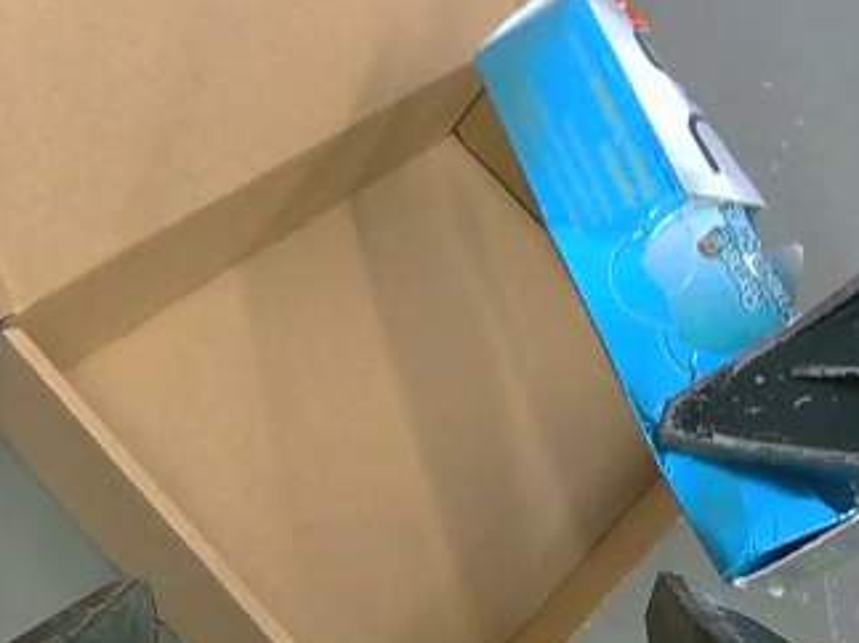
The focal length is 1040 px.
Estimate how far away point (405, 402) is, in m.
0.412
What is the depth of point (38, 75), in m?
0.276
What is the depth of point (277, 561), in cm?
36.4
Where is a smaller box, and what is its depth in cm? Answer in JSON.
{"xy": [647, 200], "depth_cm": 29.8}
